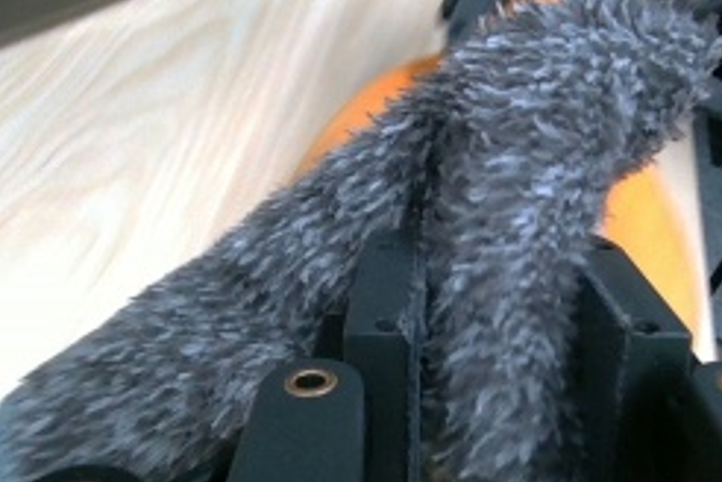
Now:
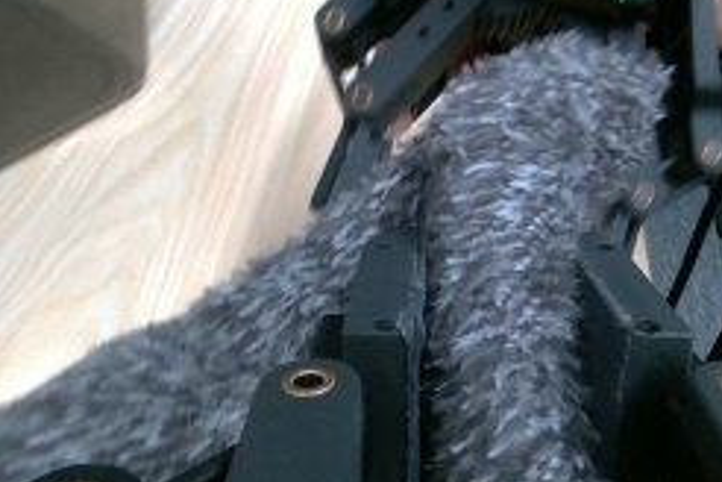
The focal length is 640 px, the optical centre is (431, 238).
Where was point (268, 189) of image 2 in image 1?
[295, 99]
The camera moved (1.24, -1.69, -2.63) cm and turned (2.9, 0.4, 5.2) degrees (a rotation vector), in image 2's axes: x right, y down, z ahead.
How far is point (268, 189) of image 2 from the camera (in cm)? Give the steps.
Match in image 1: (295, 99)
Lens distortion: small
With the camera's turn undone = (295, 99) rotated by (-2.9, -0.4, -5.2) degrees = (281, 145)
Shift in y = 145 − 189 = -44 px
Pixels from centre = 145 − 238 = -93 px
Depth = (focal length × move down − pixels from centre × move ahead) / shift = (640 × (-1.69) − (-93) × (-2.63)) / (-44) = (-1081.6 − 244.59) / (-44) = -1326.19 / (-44) = 30.1 cm
